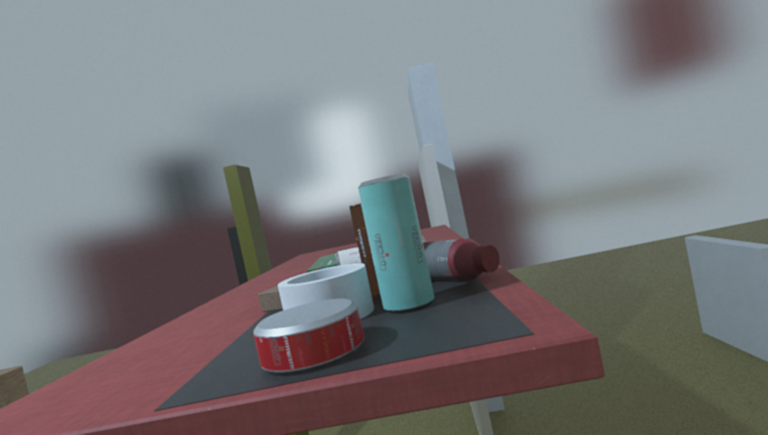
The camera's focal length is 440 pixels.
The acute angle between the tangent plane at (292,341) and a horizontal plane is 90°.
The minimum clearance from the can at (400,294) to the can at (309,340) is 2.2 inches.
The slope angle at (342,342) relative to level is 90°.
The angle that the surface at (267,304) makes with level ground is 90°.
